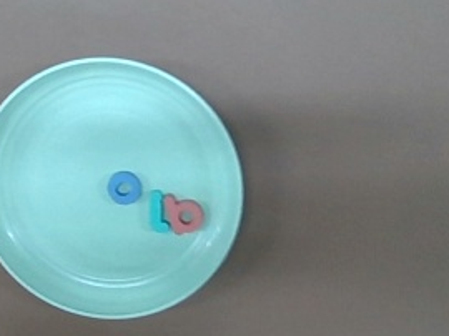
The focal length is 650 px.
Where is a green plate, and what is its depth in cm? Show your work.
Position in the image: (87, 122)
Edges: (108, 59), (108, 318)
Size in the image = 318 - 59 = 259 px
Real size ≈ 19.6 cm
Depth = focal length × real size / size in the image = 650 × 19.6 / 259 = 49.2 cm
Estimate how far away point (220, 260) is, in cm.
47.7
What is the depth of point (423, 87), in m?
0.46
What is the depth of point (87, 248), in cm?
50.5
